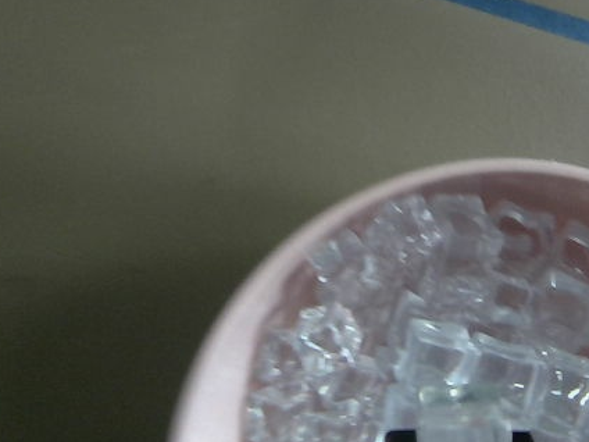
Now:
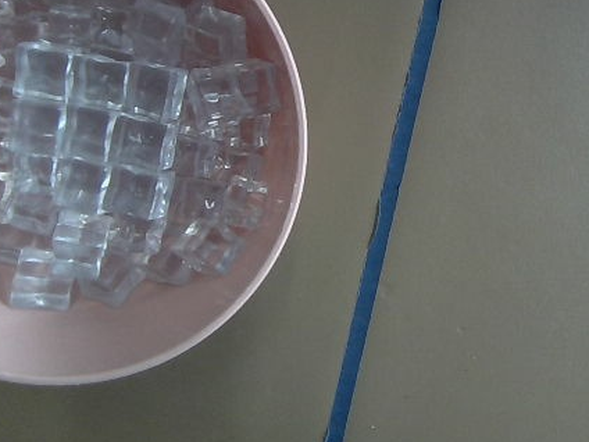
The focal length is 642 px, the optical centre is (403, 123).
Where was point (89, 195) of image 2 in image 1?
out of view
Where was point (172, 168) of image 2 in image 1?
out of view
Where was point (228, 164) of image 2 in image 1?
out of view
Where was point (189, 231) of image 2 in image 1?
out of view
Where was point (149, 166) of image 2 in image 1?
out of view
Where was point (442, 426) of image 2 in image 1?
out of view
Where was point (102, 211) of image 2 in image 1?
out of view
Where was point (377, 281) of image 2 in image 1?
out of view
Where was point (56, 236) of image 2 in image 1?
out of view
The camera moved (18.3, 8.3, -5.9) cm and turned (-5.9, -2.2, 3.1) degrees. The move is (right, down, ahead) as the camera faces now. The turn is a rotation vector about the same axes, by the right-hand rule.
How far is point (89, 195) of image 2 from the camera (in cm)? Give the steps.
In image 1: out of view, so can't triangulate
Depth ≈ 30.2 cm
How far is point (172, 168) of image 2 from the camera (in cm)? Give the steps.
In image 1: out of view, so can't triangulate
Depth ≈ 30.4 cm
